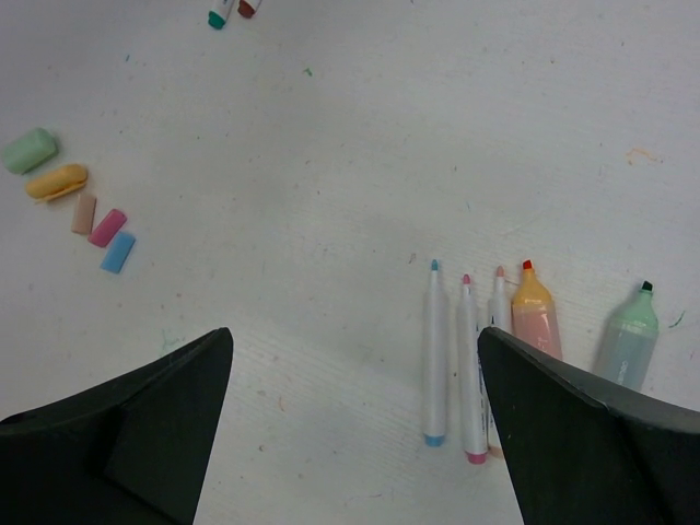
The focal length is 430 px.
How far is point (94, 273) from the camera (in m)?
0.330
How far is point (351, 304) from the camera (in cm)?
28.4
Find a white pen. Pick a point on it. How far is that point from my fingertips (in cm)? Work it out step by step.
Where the fingertips would meet: at (354, 321), depth ≈ 14.9 cm
White pen: at (475, 445), depth ≈ 25.3 cm
Forward = object depth − fingertip depth = 25.3 − 14.9 = 10.4 cm
Right of the fingertips ≈ 7.0 cm
Down from the fingertips ≈ 8.6 cm
Total distance = √(forward² + right² + down²) = √(10.4² + 7.0² + 8.6²) = 15.2 cm
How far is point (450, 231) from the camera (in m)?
0.277
